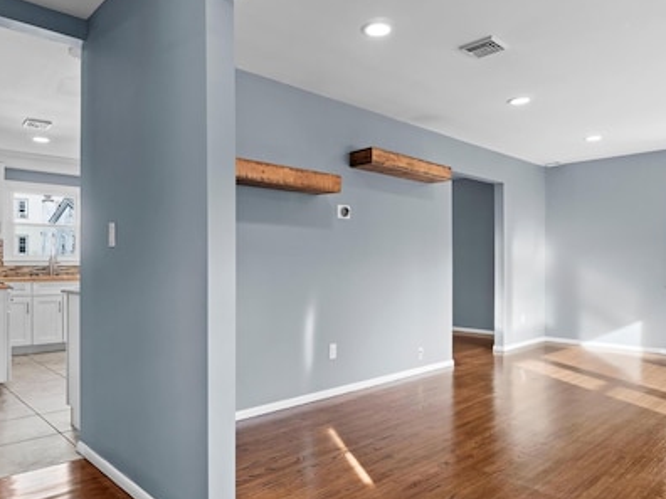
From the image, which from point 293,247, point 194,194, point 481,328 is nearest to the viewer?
point 194,194

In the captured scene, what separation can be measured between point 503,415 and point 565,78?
2521 mm

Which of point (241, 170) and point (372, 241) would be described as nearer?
point (241, 170)

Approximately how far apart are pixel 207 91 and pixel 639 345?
21.4 feet

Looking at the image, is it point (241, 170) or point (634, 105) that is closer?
point (241, 170)

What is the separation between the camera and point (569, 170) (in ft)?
23.9

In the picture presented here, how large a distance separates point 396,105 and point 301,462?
3.05m

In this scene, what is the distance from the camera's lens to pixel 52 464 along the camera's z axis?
2779mm

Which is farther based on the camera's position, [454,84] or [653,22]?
[454,84]

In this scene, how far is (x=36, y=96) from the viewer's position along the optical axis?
14.0 feet

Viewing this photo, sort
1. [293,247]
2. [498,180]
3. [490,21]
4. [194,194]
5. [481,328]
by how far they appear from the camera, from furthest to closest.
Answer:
[481,328] → [498,180] → [293,247] → [490,21] → [194,194]

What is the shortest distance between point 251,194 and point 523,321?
182 inches

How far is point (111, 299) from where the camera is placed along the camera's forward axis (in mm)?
2681

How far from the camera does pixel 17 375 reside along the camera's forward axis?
197 inches

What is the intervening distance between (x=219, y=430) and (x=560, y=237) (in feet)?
21.2

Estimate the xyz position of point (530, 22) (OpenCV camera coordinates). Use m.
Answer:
(1.11, -1.28, 3.13)

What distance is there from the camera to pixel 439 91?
14.0 feet

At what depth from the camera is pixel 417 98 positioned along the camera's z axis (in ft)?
14.5

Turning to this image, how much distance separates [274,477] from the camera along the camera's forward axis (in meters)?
2.68

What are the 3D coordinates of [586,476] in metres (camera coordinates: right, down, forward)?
(1.34, 1.21, 2.79)

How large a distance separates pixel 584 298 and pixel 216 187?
6.38 meters

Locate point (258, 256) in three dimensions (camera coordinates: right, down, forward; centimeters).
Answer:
(-55, 5, 381)

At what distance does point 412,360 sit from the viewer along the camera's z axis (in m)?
5.13
